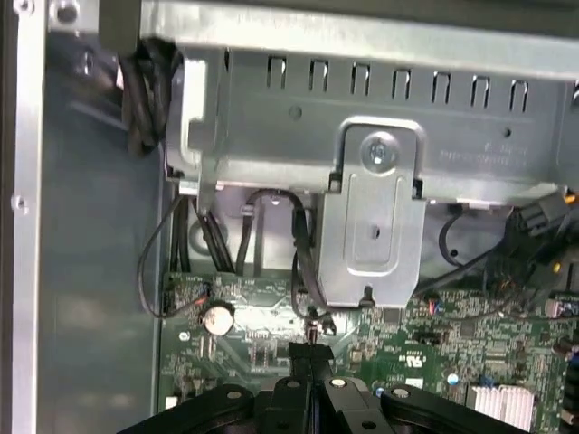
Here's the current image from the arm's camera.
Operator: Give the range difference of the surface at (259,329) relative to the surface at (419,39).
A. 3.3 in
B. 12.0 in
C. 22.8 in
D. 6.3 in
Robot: D. 6.3 in
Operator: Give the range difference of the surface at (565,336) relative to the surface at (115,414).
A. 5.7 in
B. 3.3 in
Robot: B. 3.3 in
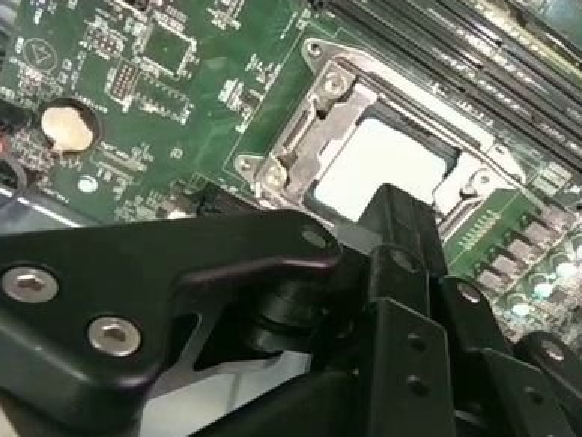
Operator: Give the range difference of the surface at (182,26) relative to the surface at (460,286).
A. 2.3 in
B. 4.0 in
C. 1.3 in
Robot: B. 4.0 in
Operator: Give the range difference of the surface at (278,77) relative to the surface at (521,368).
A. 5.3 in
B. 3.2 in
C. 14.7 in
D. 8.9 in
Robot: A. 5.3 in
